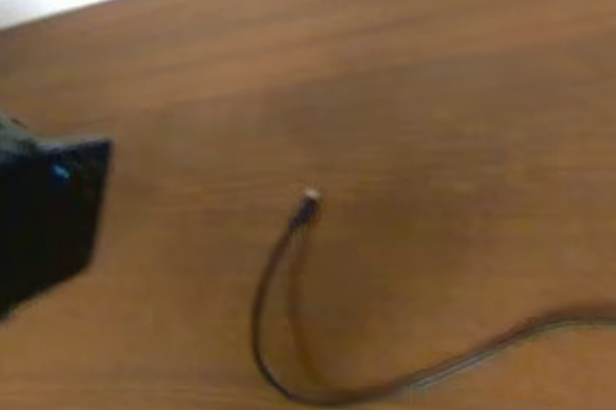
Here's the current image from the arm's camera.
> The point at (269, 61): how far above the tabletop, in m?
0.000 m
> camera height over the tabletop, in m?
0.363 m
